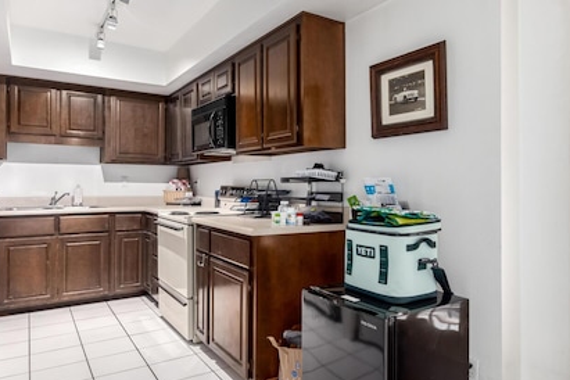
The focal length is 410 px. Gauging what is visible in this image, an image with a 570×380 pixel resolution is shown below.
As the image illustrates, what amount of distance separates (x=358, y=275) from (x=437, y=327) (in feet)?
1.25

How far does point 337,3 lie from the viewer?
2477 mm

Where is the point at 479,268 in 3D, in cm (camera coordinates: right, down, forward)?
(92, 37, 193)

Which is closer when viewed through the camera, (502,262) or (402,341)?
(402,341)

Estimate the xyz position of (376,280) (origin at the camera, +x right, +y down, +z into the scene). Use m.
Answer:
(0.39, 0.38, 1.73)

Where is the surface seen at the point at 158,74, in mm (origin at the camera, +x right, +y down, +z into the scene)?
(-1383, -1282, 4533)

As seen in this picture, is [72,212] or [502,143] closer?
[502,143]

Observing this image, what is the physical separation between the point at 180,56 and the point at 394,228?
10.8 feet

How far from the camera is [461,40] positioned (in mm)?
1995

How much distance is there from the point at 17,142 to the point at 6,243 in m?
1.13

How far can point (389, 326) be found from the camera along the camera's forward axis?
1.49 metres

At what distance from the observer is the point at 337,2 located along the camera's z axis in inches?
96.8

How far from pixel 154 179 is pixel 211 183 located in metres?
0.97

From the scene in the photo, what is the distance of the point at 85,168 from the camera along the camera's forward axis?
15.7 ft

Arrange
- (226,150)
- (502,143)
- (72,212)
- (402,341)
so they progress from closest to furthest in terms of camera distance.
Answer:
(402,341) → (502,143) → (226,150) → (72,212)

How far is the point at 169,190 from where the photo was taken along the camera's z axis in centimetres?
493

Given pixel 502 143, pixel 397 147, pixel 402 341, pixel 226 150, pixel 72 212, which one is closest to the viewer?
pixel 402 341

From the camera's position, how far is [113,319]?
3745 mm

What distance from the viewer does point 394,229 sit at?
1663 millimetres

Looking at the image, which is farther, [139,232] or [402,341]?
[139,232]

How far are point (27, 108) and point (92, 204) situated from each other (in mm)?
1205

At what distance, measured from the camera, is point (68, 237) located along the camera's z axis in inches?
161

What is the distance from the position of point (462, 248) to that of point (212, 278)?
1599mm
